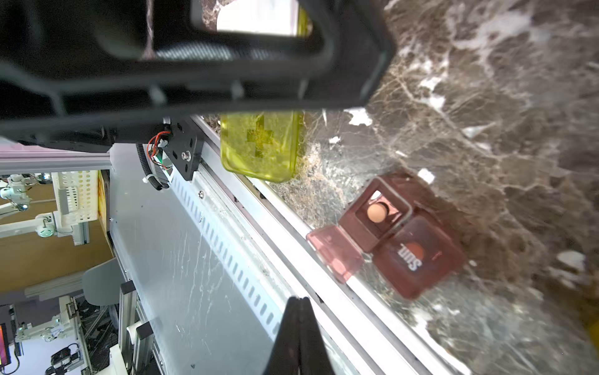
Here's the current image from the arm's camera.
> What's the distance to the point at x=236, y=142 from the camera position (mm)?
220 mm
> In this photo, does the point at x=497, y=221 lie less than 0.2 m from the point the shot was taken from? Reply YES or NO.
YES
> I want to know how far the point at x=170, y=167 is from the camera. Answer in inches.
12.7 in
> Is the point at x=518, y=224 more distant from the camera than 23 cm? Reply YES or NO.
NO
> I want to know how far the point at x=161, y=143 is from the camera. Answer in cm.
30.0 cm
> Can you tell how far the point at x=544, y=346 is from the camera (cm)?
9.9 cm
